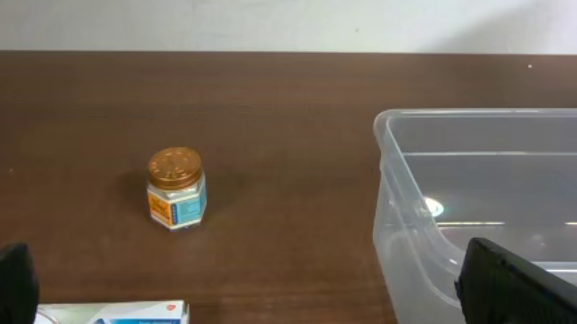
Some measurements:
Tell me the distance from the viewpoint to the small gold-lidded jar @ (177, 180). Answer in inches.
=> Depth: 12.5 inches.
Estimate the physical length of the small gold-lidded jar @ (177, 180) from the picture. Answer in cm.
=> Around 6.1 centimetres long.
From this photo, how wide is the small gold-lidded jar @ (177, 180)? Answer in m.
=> It measures about 0.043 metres.
